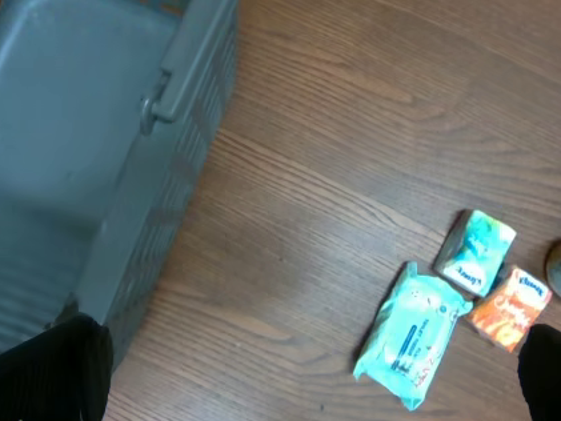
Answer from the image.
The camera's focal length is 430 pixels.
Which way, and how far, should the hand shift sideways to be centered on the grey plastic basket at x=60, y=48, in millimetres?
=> Left by 250 millimetres.
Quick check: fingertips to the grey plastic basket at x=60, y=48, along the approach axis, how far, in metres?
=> 0.372 metres.
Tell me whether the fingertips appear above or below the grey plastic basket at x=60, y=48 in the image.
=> Below.
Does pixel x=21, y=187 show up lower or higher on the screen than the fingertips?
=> Higher.
